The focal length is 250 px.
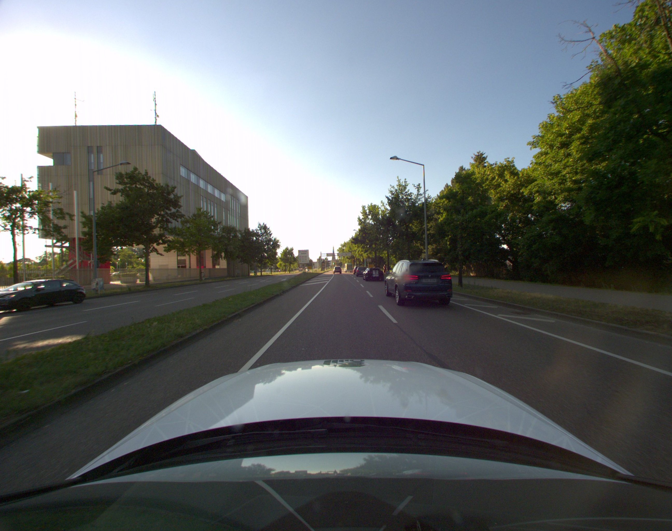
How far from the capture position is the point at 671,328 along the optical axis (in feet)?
16.3

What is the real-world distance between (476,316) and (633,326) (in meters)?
2.99

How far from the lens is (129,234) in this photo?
2194cm

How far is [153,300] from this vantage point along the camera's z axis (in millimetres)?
13634

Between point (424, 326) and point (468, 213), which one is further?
point (468, 213)

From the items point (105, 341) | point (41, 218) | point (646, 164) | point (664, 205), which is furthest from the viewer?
point (41, 218)

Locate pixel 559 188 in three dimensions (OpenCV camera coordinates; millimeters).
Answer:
(11187, -3812, 12876)

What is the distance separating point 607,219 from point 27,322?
18903mm

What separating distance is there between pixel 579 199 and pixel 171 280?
4605 centimetres

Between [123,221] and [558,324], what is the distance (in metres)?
29.1

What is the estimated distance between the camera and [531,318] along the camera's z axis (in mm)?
6969

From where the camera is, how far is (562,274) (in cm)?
1711

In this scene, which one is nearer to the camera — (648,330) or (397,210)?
(648,330)

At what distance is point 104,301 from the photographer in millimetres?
15310

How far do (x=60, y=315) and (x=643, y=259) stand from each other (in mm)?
24349

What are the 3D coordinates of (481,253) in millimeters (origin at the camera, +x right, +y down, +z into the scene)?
(12365, -901, 22045)

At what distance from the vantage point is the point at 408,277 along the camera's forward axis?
8.57 meters

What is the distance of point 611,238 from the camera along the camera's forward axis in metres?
11.4

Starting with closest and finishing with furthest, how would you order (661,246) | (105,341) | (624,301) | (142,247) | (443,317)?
(105,341) < (443,317) < (624,301) < (661,246) < (142,247)

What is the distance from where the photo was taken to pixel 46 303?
1293 centimetres

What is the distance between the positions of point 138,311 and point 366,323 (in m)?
9.21

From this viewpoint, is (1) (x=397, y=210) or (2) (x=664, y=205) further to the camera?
(1) (x=397, y=210)

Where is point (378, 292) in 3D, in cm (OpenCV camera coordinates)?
(219, 160, 1445)
